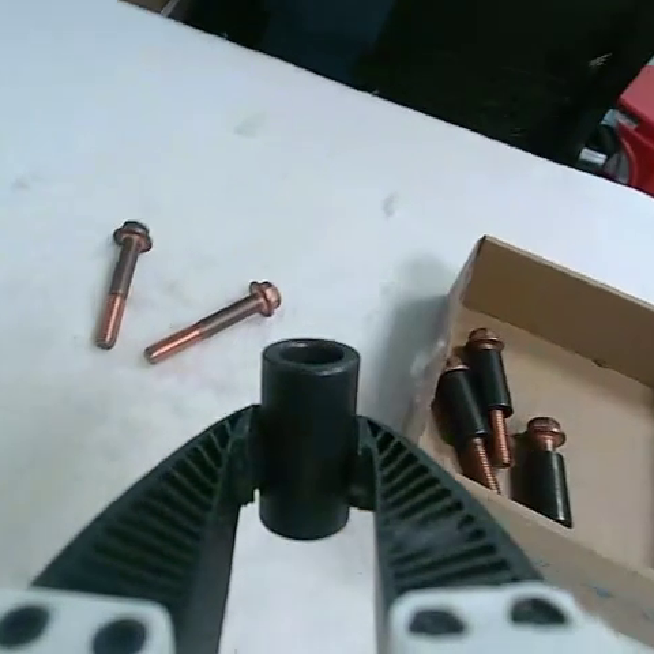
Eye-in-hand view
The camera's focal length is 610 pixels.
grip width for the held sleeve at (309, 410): 2 cm
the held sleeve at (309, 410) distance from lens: 12 cm
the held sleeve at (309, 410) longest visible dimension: 4 cm
